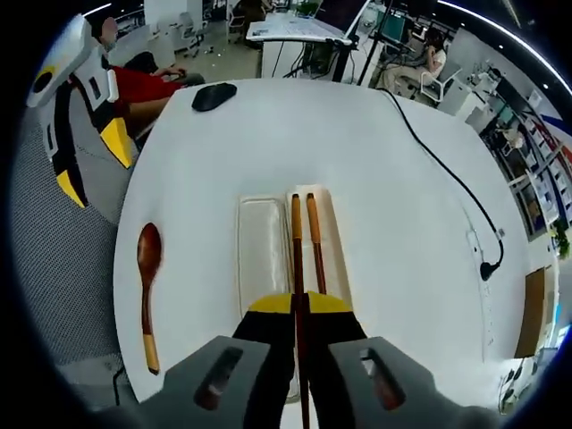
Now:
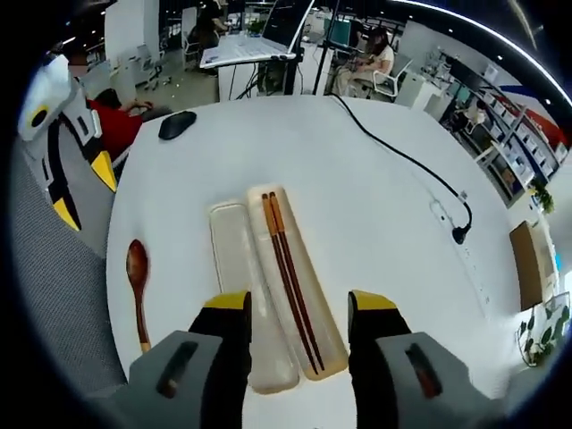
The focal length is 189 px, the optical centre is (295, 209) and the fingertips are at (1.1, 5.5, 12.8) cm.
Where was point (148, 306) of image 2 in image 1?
[155, 297]
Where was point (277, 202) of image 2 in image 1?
[315, 206]
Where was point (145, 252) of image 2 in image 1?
[159, 238]
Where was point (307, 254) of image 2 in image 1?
[346, 272]
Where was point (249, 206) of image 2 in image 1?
[287, 204]
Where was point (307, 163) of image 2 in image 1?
[354, 163]
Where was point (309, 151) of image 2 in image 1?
[358, 150]
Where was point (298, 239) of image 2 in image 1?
[335, 254]
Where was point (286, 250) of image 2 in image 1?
[319, 263]
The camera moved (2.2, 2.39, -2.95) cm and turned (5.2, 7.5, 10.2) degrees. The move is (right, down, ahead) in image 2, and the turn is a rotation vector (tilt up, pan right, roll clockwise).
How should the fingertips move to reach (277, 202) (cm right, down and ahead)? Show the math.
Match in image 1: (315, 206)
Lens distortion: small
Corrected for the turn = (315, 206) rotated by (-5.2, -7.5, -10.2) degrees = (291, 222)
Shift in y = 222 - 202 = 20 px
Pixels from centre = 222 - 209 = 13 px
Depth = (focal length * move down - pixels from centre * move ahead) / shift = (189 * 2.39 - 13 * (-2.95)) / 20 = (451.71 - (-38.35)) / 20 = 490.06 / 20 = 24.5 cm
Right of the camera = (x - centre x) * depth / focal length = (277 - 295) * 24.5 / 189 = -2.3 cm
Down from the camera = (y - centre y) * depth / focal length = (202 - 209) * 24.5 / 189 = -0.9 cm
Offset = (right, down, depth) - fingertips = (-2.3, -0.9, 24.5) - (1.1, 5.5, 12.8) = (-3.4, -6.4, 11.7) cm
Between the fingers? no
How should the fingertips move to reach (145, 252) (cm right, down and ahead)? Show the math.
Match in image 1: (159, 238)
Lens distortion: large, but it mostly cancels out here
Corrected for the turn = (159, 238) rotated by (-5.2, -7.5, -10.2) degrees = (123, 290)
Shift in y = 290 - 252 = 38 px
Pixels from centre = 290 - 209 = 81 px
Depth = (focal length * move down - pixels from centre * move ahead) / shift = (189 * 2.39 - 81 * (-2.95)) / 38 = (451.71 - (-238.95)) / 38 = 690.66 / 38 = 18.2 cm
Right of the camera ≈ -19.3 cm
Down from the camera ≈ 5.5 cm
Offset = (right, down, depth) - fingertips = (-19.3, 5.5, 18.2) - (1.1, 5.5, 12.8) = (-20.4, 0.0, 5.4) cm
Between the fingers? no
